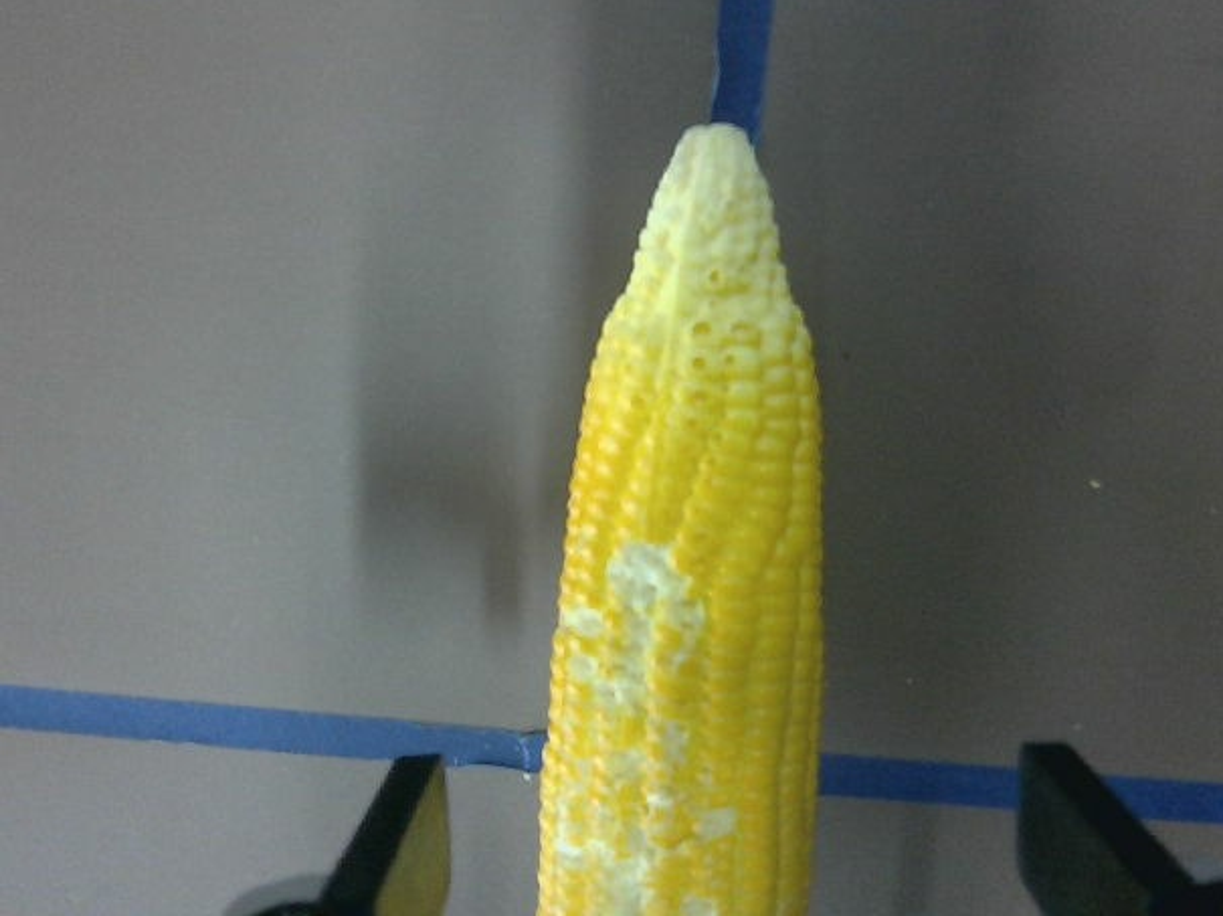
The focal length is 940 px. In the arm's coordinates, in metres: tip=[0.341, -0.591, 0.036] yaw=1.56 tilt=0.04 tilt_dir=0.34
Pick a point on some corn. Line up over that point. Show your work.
Corn: pixel (680, 759)
Where the gripper would land: (725, 770)
Gap right in the picture ≈ -0.008 m
Gap up in the picture ≈ 0.004 m
Picture right, in the arm's axes = (cos(yaw), sin(yaw)) = (cos(1.56), sin(1.56)) = (0.011, 1.000)
Picture up, in the arm's axes = (-sin(yaw), cos(yaw)) = (-1.000, 0.011)
Move = gap right * picture right + gap up * picture up = -0.008 * (0.011, 1.000) + 0.004 * (-1.000, 0.011) = (-0.004, -0.008) m
New position = tip + move = (0.341, -0.591) + (-0.004, -0.008) = (0.337, -0.599) m
Length of the move = sqrt((-0.004)^2 + (-0.008)^2) = 0.009 m
Lined up to begin with (within 0.02 m)? 0.009 < 0.02, so yes
